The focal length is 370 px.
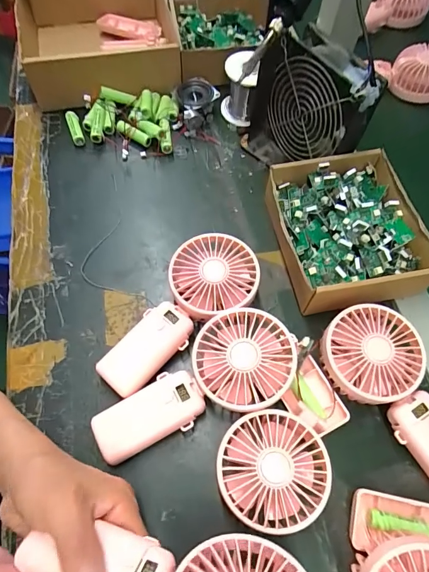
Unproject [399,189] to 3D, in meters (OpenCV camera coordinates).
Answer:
(0.197, -0.101, 0.405)

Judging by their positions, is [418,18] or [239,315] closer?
[239,315]

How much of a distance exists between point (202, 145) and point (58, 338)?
0.31 m

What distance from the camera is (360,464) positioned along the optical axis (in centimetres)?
33.2

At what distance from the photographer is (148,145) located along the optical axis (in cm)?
49.0

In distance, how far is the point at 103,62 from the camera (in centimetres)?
51.4

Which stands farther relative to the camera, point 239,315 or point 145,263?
point 145,263

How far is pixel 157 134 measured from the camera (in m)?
0.48

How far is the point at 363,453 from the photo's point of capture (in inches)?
13.18

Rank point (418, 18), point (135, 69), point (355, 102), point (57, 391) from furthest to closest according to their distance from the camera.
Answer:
point (418, 18) → point (135, 69) → point (355, 102) → point (57, 391)

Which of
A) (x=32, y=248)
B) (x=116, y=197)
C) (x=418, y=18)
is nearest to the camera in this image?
(x=32, y=248)

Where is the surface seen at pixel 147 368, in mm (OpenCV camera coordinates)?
(-62, 77, 337)

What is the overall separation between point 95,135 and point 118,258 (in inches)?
7.09

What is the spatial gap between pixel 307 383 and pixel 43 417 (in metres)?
0.24

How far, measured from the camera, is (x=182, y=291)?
1.165 feet

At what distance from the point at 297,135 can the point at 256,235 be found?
0.13m

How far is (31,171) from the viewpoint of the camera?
466 mm

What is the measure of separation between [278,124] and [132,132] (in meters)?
0.19

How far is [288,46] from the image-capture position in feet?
1.32

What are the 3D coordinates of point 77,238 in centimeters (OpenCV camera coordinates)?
(-15.6, -5.3, 42.5)

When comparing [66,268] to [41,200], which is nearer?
[66,268]

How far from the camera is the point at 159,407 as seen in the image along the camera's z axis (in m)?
0.31

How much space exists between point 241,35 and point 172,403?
527mm
